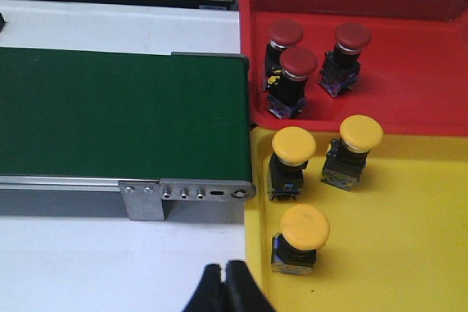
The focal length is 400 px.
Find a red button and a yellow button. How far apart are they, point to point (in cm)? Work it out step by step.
Red button: at (286, 32), depth ≈ 41.7 cm
Yellow button: at (304, 224), depth ≈ 30.3 cm
Difference in the image plane ≈ 18.9 cm
Depth difference = 41.7 − 30.3 = 11.4 cm
Straight-line distance = √(difference in the image plane² + depth difference²) = √(18.9² + 11.4²) = 22.1 cm
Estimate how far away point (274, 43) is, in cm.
42.1
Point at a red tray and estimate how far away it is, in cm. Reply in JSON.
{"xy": [421, 84], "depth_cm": 49.4}
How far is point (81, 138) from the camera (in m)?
0.343
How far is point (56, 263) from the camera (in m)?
0.357
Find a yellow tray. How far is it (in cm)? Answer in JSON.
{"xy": [389, 307], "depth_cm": 34.7}
